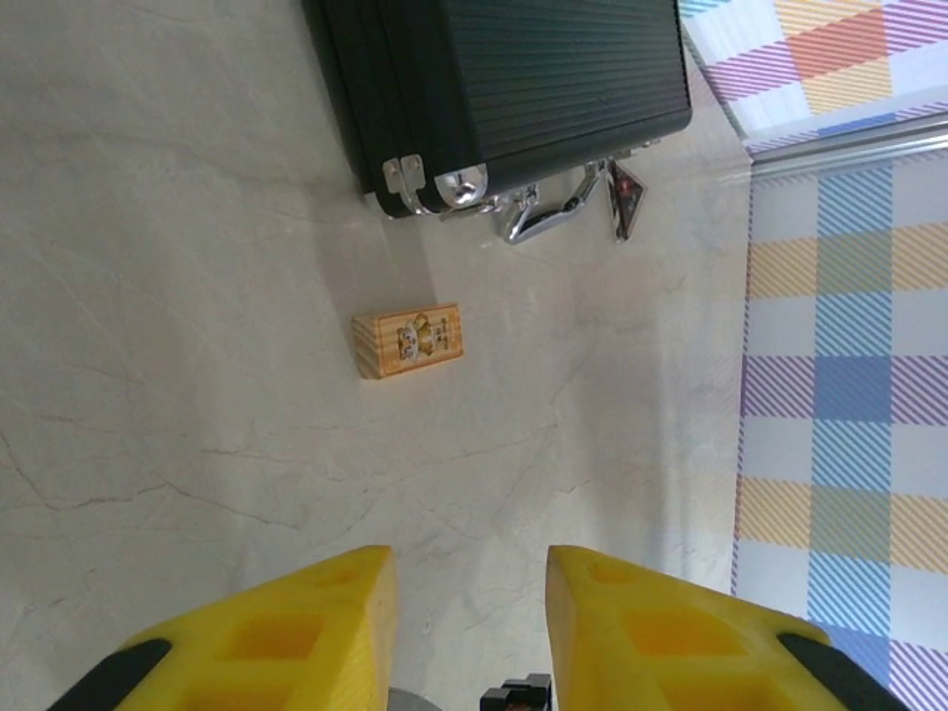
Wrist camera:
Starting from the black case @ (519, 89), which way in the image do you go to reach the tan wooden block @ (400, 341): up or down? Down.
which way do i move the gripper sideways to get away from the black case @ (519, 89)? Left.
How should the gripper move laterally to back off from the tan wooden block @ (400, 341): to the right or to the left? Right.
